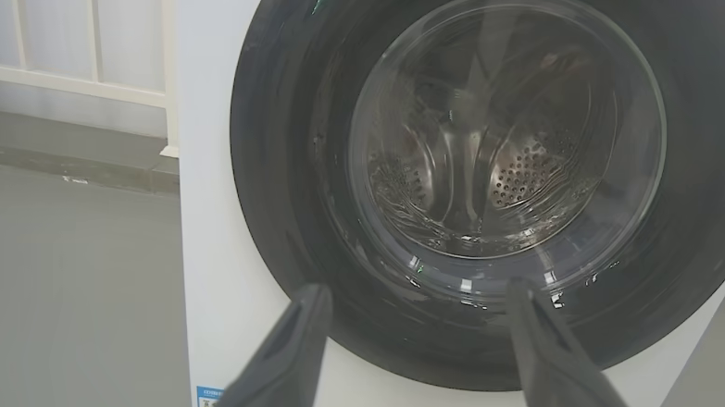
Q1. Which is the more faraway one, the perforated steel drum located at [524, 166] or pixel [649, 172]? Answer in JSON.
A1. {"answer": "perforated steel drum located at [524, 166]"}

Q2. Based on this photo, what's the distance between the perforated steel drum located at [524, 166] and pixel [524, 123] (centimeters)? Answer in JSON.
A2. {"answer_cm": 4.5}

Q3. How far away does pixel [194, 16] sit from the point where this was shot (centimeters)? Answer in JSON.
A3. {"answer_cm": 37.0}

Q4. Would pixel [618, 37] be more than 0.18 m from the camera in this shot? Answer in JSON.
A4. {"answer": true}

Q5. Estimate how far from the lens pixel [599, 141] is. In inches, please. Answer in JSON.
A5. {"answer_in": 16.1}

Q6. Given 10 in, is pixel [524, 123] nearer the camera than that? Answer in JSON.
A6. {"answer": false}

